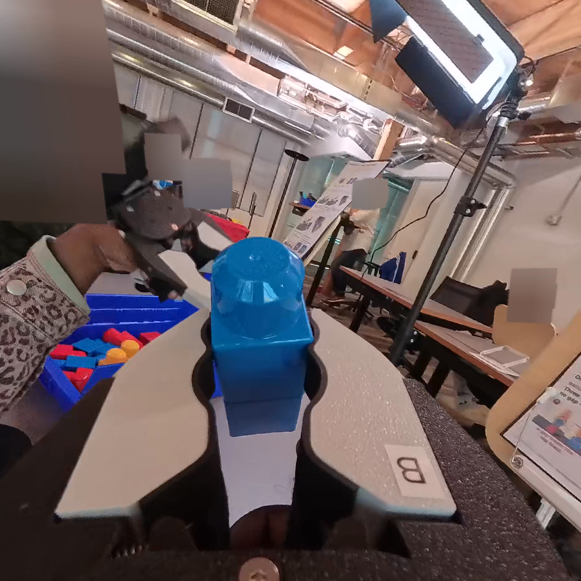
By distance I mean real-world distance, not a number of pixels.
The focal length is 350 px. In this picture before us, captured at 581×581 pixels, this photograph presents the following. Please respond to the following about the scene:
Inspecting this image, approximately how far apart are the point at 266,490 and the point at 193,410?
40.0 cm

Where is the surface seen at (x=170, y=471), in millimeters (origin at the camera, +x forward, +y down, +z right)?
(63, 36, -24)

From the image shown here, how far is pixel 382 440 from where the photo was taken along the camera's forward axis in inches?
2.92

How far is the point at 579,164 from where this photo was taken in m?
5.02

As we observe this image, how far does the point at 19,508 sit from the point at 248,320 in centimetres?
6.6

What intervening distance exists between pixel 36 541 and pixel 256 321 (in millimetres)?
69

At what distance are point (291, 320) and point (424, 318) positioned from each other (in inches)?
102.56

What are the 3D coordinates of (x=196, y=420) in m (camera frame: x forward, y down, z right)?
(0.075, 0.030, -0.022)

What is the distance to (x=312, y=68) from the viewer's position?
4.59 m

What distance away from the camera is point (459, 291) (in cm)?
330.0

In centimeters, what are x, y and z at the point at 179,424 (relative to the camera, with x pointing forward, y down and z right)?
(7.4, 3.1, -2.5)

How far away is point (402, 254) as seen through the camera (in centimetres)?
470.1

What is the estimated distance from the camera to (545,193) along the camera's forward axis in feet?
17.31

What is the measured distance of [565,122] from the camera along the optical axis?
4.09 metres

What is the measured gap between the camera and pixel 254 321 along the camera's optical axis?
0.10m

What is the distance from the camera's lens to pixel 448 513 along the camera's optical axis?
60 millimetres
